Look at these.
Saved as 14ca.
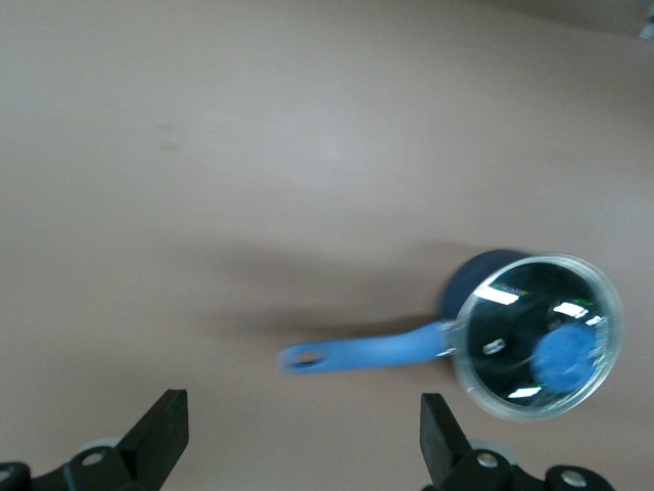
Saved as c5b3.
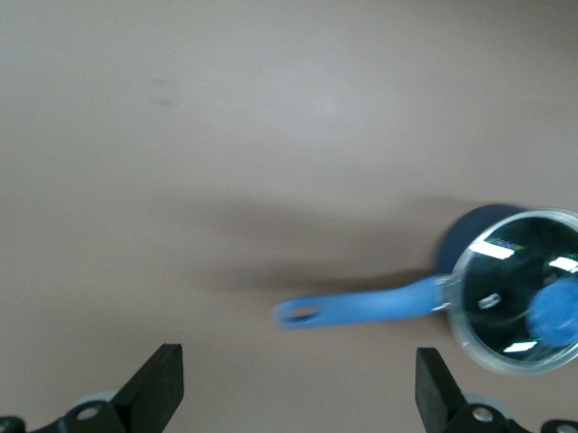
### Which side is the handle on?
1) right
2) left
1

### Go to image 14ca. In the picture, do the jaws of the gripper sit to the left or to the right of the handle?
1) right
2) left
2

